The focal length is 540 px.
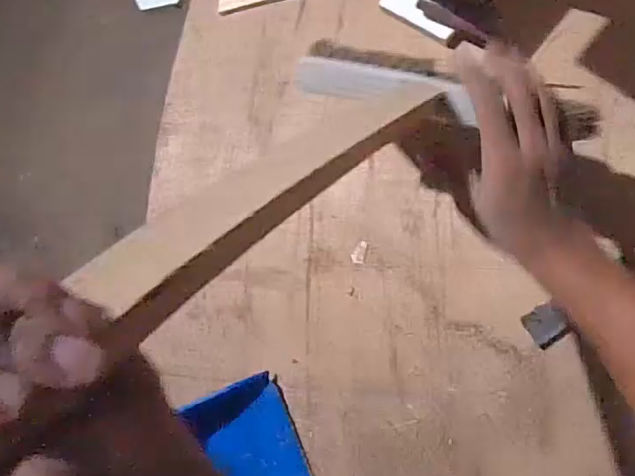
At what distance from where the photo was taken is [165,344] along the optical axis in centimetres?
68.6

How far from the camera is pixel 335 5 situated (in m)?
0.690

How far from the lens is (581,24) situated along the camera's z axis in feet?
1.937

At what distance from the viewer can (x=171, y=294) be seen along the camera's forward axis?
18.9cm

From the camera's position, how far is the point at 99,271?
0.182 metres

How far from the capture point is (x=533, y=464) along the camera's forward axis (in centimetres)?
53.1

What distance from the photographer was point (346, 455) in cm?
59.7

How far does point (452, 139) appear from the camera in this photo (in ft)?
1.372
